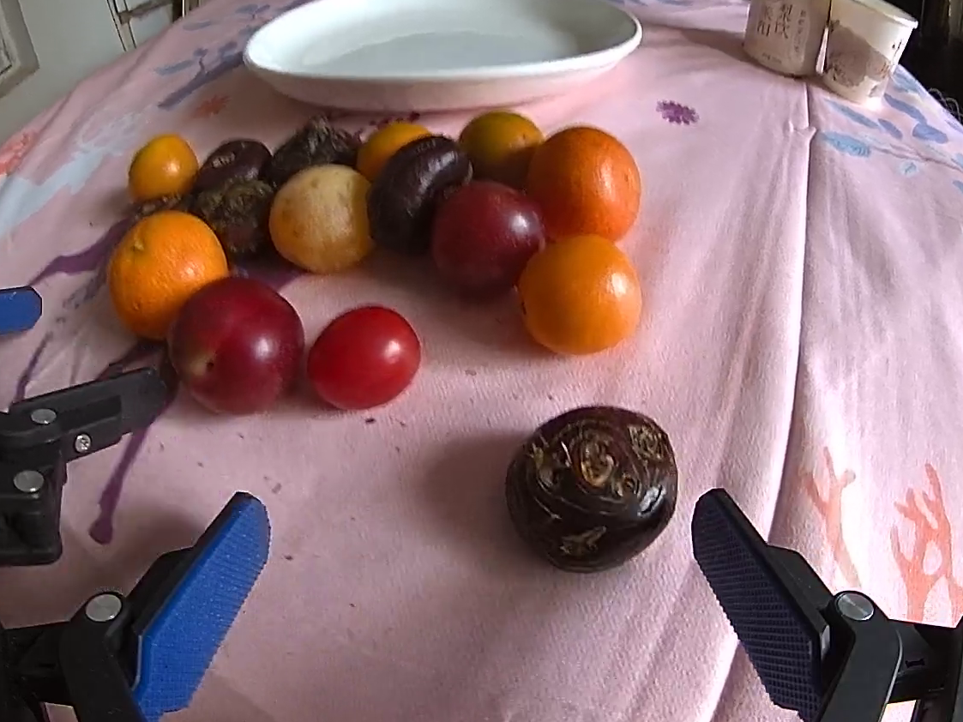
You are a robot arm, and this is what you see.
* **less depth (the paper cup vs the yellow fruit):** The yellow fruit
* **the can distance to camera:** 293 mm
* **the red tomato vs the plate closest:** The red tomato
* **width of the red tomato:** 33 mm
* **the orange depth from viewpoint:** 148 mm
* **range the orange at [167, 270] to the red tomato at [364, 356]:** 77 mm
